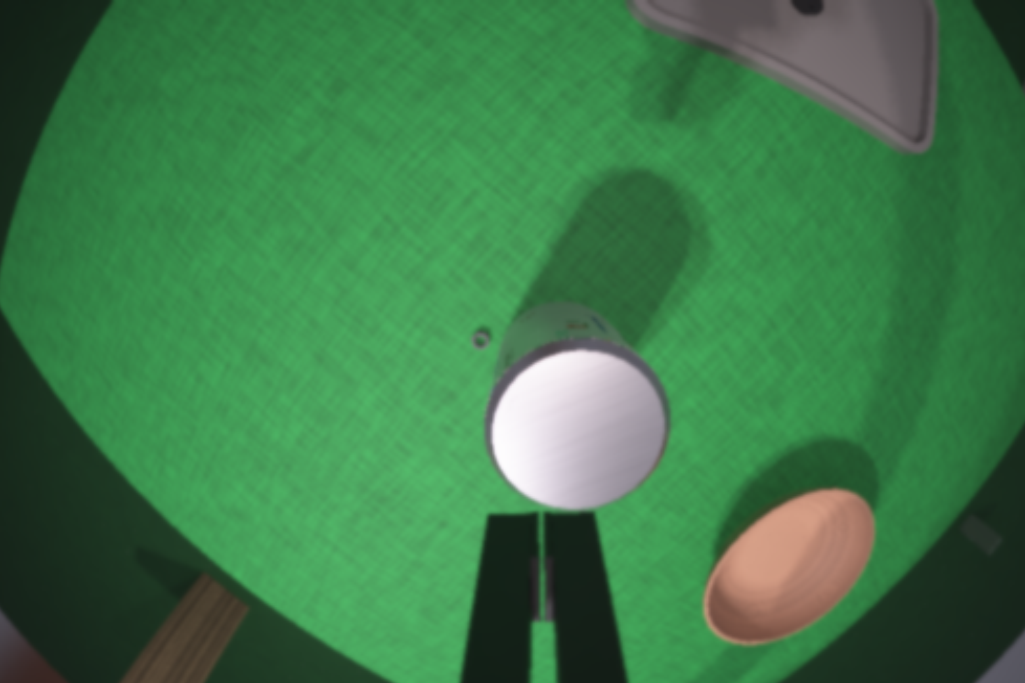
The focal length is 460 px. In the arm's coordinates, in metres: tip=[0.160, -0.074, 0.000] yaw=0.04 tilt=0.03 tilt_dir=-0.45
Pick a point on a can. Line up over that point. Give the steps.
Can: at (573, 411)
Where the gripper would land: (534, 416)
Error right in the image ≈ 0.014 m
Error up in the image ≈ 0.001 m
Image right, in the arm's axes = (cos(yaw), sin(yaw)) = (cos(0.04), sin(0.04)) = (0.999, 0.040)
Image up, in the arm's axes = (-sin(yaw), cos(yaw)) = (-0.040, 0.999)
Move = error right * image right + error up * image up = 0.014 * (0.999, 0.040) + 0.001 * (-0.040, 0.999) = (0.014, 0.002) m
Goal = tip + move = (0.160, -0.074) + (0.014, 0.002) = (0.174, -0.072) m
Distance to move = sqrt(0.014^2 + 0.002^2) = 0.014 m
Lined up before moving (within 0.02 m)? 0.014 < 0.02, so yes
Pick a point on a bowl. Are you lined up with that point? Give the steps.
Bowl: at (789, 564)
Where the gripper would land: (534, 416)
Error right in the image ≈ 0.216 m
Error up in the image ≈ -0.188 m
Image right, in the arm's axes = (cos(yaw), sin(yaw)) = (cos(0.04), sin(0.04)) = (0.999, 0.040)
Image up, in the arm's axes = (-sin(yaw), cos(yaw)) = (-0.040, 0.999)
Move = error right * image right + error up * image up = 0.216 * (0.999, 0.040) + (-0.188) * (-0.040, 0.999) = (0.223, -0.179) m
Goal = tip + move = (0.160, -0.074) + (0.223, -0.179) = (0.383, -0.253) m
Distance to move = sqrt(0.223^2 + (-0.179)^2) = 0.286 m
Lined up (within 0.02 m)? 0.286 >= 0.02, so no
